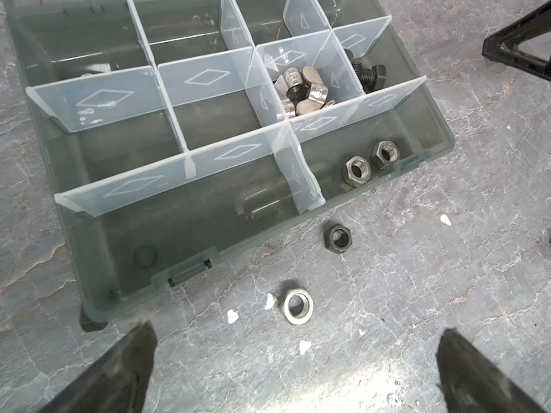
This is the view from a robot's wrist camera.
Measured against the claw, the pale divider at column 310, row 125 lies right.
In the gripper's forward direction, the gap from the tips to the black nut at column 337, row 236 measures 14 centimeters.
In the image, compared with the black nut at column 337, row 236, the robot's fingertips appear lower.
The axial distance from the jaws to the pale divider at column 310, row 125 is 17 centimeters.
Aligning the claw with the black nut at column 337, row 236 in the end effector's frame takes 4 centimeters to the right and 7 centimeters down.
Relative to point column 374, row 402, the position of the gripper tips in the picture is higher.
